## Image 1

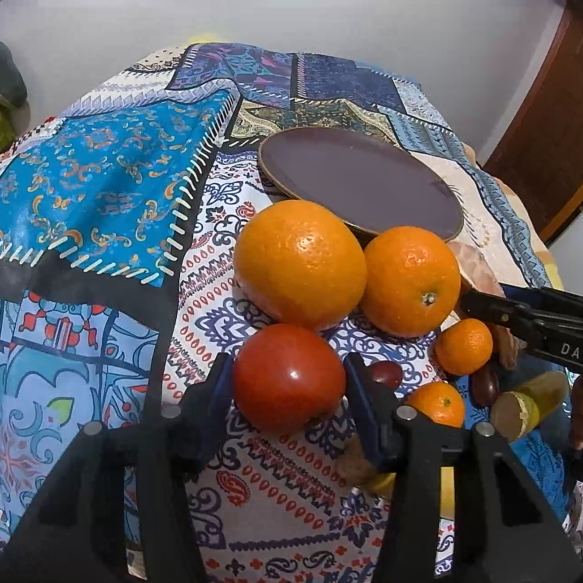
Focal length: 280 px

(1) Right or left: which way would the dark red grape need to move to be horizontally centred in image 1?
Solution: Left
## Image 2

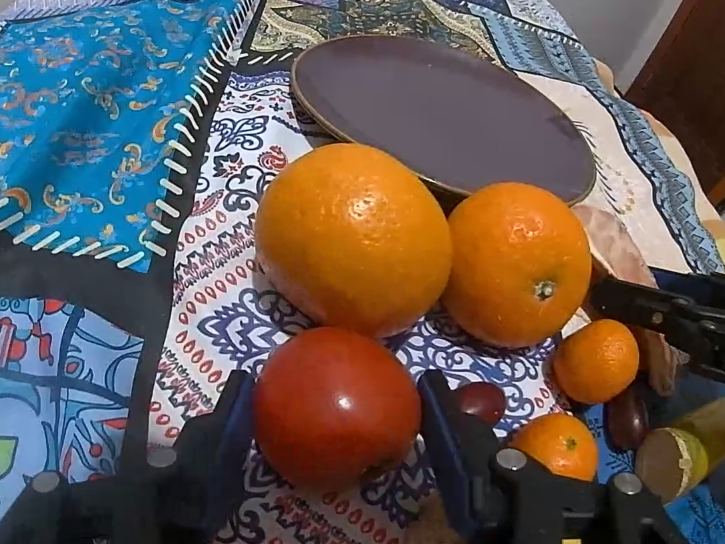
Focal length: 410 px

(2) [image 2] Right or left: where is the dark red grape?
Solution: Right
